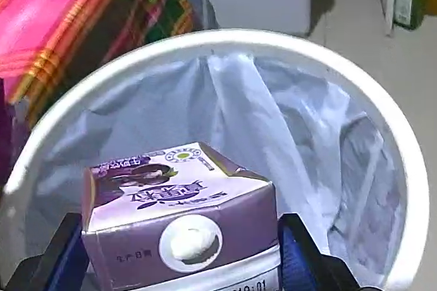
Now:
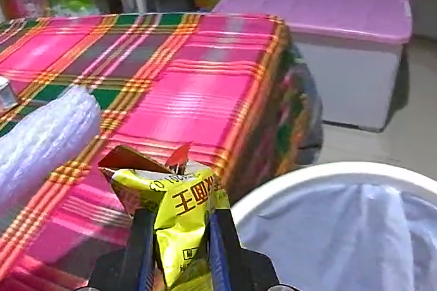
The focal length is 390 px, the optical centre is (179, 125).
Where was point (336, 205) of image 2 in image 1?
[181, 86]
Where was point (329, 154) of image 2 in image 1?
hidden
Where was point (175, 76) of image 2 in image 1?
out of view
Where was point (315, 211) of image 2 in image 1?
[159, 98]
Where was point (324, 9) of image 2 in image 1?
out of view
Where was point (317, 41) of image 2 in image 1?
out of view
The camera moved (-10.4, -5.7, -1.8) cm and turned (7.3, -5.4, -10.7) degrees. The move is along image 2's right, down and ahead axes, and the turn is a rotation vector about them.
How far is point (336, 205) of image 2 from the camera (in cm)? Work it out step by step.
Match in image 1: (181, 86)
Lens distortion: too large to triangulate
Estimated depth ≈ 31.1 cm
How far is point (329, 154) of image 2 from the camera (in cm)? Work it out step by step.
Match in image 1: hidden, so can't triangulate
Estimated depth ≈ 99.2 cm
